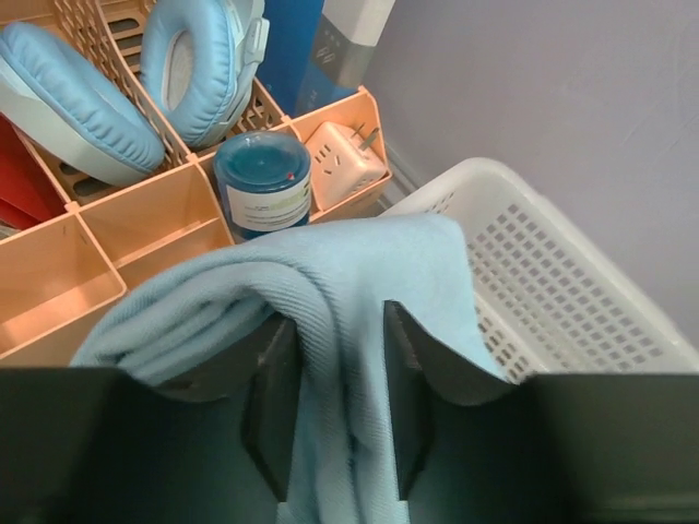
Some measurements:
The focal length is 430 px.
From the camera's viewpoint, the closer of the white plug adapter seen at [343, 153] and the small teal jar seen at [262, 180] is the small teal jar.
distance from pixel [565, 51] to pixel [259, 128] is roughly twenty-five centimetres
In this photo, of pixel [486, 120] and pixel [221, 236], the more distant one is pixel [486, 120].
